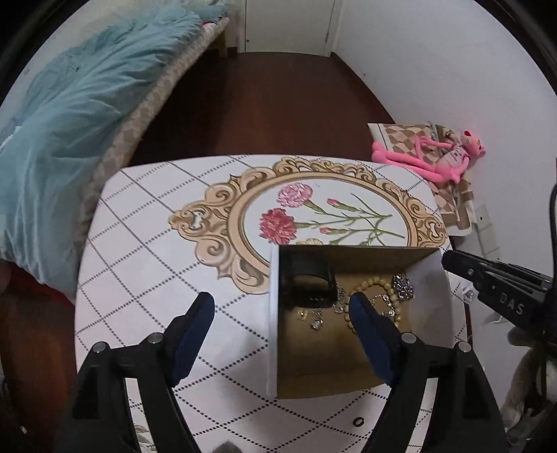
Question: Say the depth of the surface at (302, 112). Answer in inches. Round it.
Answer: Maybe 42 in.

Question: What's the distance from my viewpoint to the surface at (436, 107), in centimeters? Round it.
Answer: Its depth is about 65 cm.

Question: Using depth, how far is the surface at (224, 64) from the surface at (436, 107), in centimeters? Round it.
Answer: approx 162 cm

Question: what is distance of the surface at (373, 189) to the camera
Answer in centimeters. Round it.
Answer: Depth: 29 cm.

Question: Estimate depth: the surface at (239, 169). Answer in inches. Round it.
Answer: Looks like 11 in.

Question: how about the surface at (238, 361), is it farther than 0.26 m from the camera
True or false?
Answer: False

